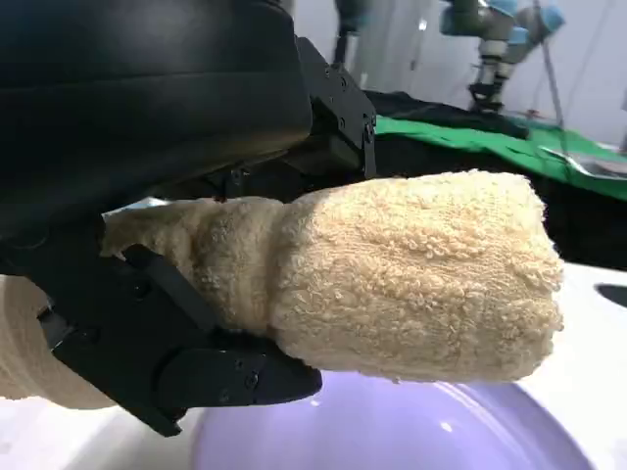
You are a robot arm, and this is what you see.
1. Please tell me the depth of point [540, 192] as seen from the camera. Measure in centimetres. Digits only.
69.8
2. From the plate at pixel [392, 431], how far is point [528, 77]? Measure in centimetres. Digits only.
170.8
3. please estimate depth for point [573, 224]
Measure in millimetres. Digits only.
705
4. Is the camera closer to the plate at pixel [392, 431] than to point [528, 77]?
yes
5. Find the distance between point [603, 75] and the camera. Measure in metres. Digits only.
1.449
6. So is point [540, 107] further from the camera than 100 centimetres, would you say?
yes
